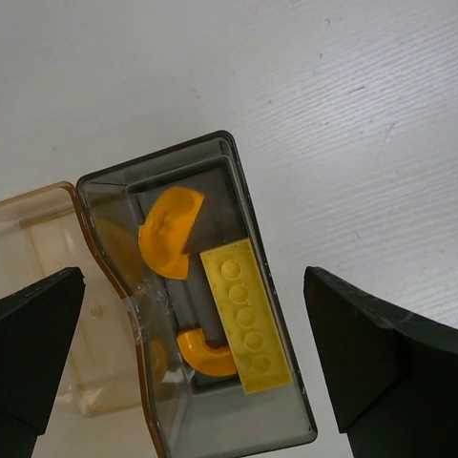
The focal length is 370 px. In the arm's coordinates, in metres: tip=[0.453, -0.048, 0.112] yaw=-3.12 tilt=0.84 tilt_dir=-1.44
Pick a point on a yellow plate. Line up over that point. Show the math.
Yellow plate: pixel (246, 314)
Going straight down, the gripper lands at: (210, 253)
Offset right in the image ≈ 0.022 m
Offset up in the image ≈ -0.038 m
Image right, in the arm's axes = (cos(yaw), sin(yaw)) = (cos(-3.12), sin(-3.12)) = (-1.000, -0.022)
Image up, in the arm's axes = (-sin(yaw), cos(yaw)) = (0.022, -1.000)
Move = offset right × image right + offset up × image up = 0.022 × (-1.000, -0.022) + (-0.038) × (0.022, -1.000) = (-0.023, 0.038) m
Target = tip + move = (0.453, -0.048) + (-0.023, 0.038) = (0.430, -0.010) m
Distance to move = √((-0.023)² + 0.038²) = 0.044 m
Already lined up (within 0.02 m)? 0.044 ≥ 0.02, so no
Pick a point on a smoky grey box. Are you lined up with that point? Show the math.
Smoky grey box: pixel (280, 401)
Going straight down, the gripper lands at: (210, 253)
Offset right in the image ≈ 0.042 m
Offset up in the image ≈ -0.086 m
Image right, in the arm's axes = (cos(yaw), sin(yaw)) = (cos(-3.12), sin(-3.12)) = (-1.000, -0.022)
Image up, in the arm's axes = (-sin(yaw), cos(yaw)) = (0.022, -1.000)
Move = offset right × image right + offset up × image up = 0.042 × (-1.000, -0.022) + (-0.086) × (0.022, -1.000) = (-0.044, 0.085) m
Target = tip + move = (0.453, -0.048) + (-0.044, 0.085) = (0.409, 0.037) m
Distance to move = √((-0.044)² + 0.085²) = 0.096 m
Lined up (within 0.02 m)? 0.096 ≥ 0.02, so no
